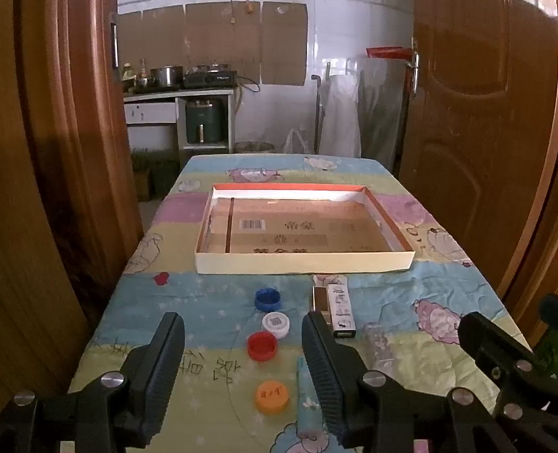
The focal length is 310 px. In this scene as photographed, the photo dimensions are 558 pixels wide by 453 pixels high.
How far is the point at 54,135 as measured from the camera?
9.99 inches

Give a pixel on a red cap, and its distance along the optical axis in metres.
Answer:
[262,345], 0.288 metres

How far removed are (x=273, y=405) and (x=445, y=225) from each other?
0.925m

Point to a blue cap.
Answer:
[267,299]

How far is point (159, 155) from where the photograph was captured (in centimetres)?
201.6

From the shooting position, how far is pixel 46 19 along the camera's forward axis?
0.193 meters

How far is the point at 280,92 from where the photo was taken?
6.980 feet

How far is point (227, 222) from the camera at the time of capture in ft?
1.623

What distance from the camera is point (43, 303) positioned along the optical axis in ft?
0.714

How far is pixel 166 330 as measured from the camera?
0.096 m

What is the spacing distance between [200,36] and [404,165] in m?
1.676

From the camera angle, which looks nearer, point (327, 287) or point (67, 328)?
point (67, 328)

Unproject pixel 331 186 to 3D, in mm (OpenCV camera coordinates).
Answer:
(101, -76, 582)

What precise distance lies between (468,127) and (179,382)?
3.159ft

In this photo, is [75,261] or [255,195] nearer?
[75,261]

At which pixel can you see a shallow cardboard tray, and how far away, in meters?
(303, 262), 0.390 meters

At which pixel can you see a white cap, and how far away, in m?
[276, 323], 0.312 m

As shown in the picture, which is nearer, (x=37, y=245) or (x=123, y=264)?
(x=37, y=245)

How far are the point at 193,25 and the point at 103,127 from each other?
2.075 m

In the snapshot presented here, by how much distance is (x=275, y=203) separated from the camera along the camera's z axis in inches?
22.23

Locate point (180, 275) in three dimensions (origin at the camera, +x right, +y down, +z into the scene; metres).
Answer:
(-0.125, 0.063, 0.379)

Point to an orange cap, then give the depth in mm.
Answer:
(272, 396), 236 mm
